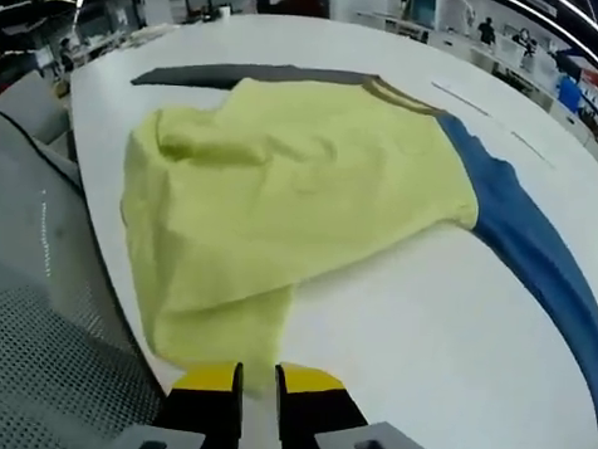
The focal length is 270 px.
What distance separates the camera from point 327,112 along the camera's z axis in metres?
0.286

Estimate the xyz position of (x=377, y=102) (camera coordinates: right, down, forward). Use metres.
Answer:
(0.108, -0.162, 0.317)

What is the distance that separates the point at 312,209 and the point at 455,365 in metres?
0.140

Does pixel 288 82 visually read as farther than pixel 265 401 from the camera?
Yes

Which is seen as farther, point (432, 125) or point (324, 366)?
point (432, 125)

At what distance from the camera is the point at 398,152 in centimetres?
23.9

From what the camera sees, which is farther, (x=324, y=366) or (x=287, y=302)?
(x=287, y=302)

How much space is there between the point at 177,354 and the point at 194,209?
0.321ft

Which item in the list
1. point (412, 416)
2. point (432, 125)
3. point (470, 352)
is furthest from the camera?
point (432, 125)

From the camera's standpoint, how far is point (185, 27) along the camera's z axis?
1.149m

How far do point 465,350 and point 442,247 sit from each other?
0.249 ft

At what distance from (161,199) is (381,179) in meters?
0.172

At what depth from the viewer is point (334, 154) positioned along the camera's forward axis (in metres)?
0.231

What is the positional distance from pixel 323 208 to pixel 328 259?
0.044 m

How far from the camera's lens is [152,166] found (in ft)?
0.663

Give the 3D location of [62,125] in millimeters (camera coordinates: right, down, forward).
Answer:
(-1325, -632, 1000)

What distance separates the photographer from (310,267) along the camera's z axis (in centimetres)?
15.1

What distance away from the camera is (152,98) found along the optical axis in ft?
1.161

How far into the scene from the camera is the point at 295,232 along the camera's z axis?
174mm

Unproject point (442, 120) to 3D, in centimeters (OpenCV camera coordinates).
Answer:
(19.7, -14.2, 30.1)

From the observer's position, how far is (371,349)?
0.129 m

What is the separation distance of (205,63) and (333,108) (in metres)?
0.351

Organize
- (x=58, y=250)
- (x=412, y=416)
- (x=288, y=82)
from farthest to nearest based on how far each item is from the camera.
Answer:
(x=288, y=82), (x=58, y=250), (x=412, y=416)
